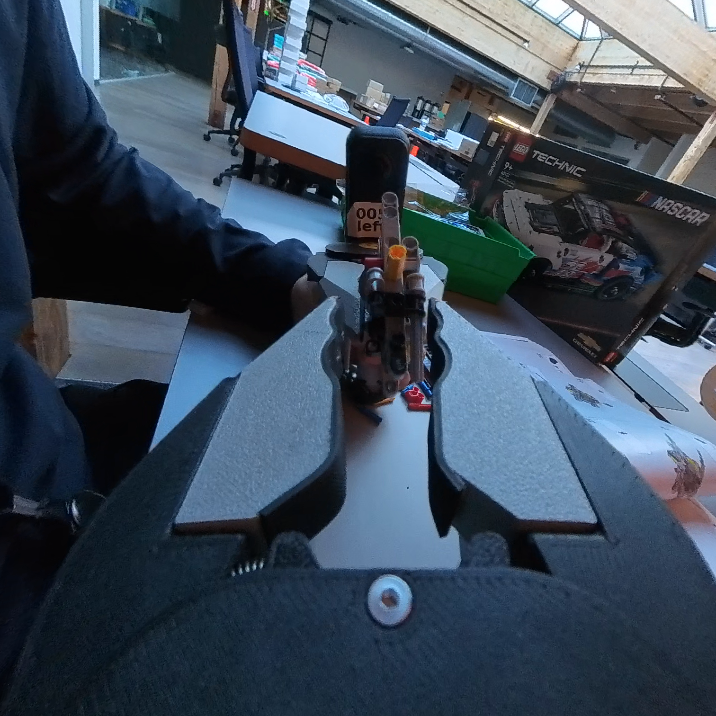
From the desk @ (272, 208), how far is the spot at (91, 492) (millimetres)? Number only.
541

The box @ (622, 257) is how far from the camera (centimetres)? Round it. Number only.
53

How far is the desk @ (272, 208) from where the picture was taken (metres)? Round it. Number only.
0.65

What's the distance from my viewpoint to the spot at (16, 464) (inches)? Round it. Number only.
7

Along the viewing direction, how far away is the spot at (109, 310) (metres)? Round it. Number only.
1.35

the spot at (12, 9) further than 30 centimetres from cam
No

